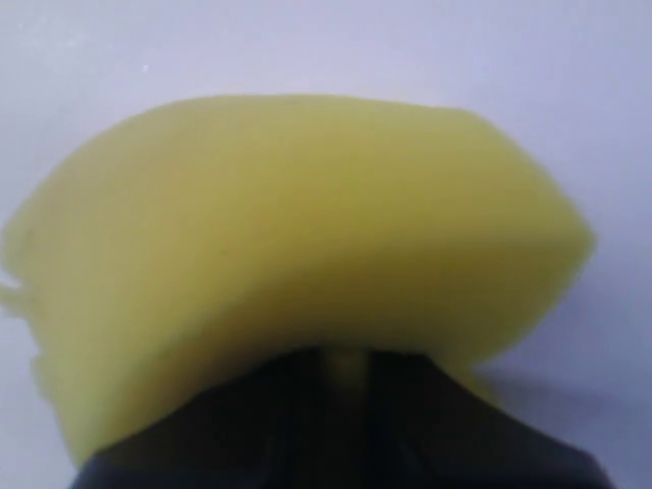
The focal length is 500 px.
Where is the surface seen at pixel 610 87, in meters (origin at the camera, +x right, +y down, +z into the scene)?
(0.053, -0.025, 0.093)

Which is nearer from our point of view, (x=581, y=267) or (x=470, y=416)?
(x=470, y=416)

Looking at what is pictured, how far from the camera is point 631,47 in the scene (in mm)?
90

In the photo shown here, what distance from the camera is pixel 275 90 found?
3.75 inches

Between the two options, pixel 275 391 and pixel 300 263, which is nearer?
pixel 275 391

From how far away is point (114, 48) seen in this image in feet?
0.31

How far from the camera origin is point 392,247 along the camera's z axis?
10.1 centimetres

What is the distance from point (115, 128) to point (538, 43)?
0.08 m

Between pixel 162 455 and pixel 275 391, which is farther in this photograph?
pixel 275 391

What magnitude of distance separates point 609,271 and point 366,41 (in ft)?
0.24

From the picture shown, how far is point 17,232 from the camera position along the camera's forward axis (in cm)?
11.2

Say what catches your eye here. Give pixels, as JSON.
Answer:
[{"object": "sponge", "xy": [307, 225]}]

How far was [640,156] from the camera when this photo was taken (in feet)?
0.32

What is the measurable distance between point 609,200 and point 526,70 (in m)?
0.03

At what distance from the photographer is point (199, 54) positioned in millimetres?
93

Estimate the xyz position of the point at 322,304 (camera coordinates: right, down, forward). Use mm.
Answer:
(0, 17, 104)

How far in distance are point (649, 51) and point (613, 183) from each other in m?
0.03

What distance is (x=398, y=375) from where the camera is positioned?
8.6 cm
